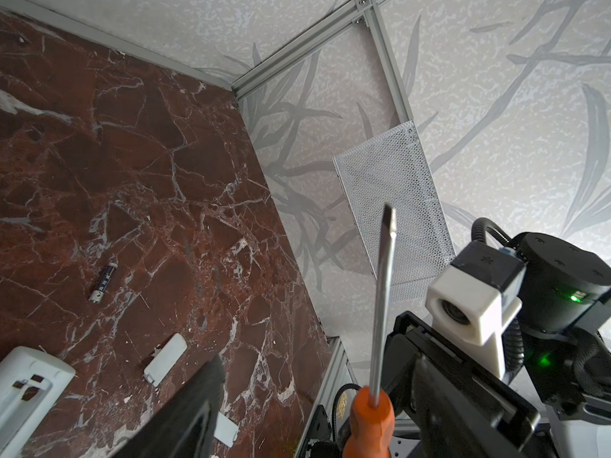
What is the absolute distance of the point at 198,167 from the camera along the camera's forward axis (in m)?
0.476

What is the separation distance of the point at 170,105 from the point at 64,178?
0.737 feet

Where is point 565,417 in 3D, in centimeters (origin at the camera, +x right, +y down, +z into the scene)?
(21.7, 14.7, 20.5)

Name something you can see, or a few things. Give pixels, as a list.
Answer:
- shaft (381, 309)

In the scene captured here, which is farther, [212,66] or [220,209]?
[212,66]

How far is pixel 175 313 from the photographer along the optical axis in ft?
1.192

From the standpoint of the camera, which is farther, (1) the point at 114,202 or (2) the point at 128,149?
(2) the point at 128,149

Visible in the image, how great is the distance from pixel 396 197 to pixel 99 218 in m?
0.551

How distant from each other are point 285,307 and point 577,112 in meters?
0.702

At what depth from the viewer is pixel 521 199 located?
0.543m

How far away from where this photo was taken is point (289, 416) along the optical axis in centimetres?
50.3

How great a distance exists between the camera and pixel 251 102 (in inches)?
28.24

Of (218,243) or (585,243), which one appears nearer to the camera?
(218,243)

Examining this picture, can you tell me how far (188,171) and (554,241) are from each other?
49.0 centimetres

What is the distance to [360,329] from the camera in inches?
29.89

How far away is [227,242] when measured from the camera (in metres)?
0.488

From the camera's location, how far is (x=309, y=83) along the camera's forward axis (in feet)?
2.131

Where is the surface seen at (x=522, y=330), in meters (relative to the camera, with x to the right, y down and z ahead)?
(0.176, 0.077, 0.201)
